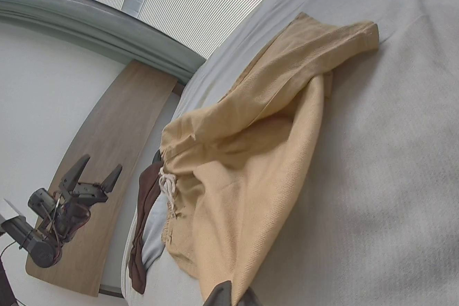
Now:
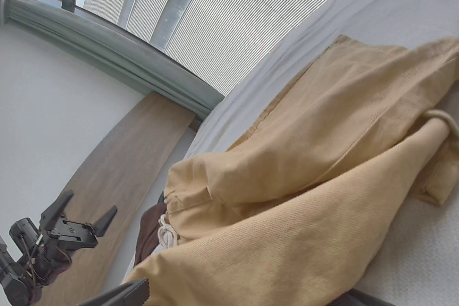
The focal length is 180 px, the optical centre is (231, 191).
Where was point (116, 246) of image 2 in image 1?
[117, 210]
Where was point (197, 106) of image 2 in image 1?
[178, 70]
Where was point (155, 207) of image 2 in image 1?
[151, 166]
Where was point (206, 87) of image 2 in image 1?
[186, 51]
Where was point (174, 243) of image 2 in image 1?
[173, 186]
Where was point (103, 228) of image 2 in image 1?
[111, 184]
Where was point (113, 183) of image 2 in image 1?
[106, 152]
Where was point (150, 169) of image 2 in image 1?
[139, 136]
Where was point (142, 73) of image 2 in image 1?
[121, 42]
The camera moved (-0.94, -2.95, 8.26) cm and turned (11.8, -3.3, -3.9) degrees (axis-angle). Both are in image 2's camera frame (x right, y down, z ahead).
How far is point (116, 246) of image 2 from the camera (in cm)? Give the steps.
Match in image 1: (117, 210)
Lens distortion: too large to triangulate
Estimated depth ≈ 74.2 cm
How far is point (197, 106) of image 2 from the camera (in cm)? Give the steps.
Match in image 1: (178, 70)
Lens distortion: too large to triangulate
Estimated depth ≈ 124.6 cm
